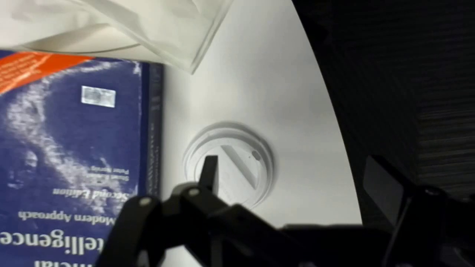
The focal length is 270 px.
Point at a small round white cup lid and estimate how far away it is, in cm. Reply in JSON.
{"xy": [241, 166], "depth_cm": 25.5}
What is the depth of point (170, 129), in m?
0.264
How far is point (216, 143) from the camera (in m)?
0.254
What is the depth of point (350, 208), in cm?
28.1
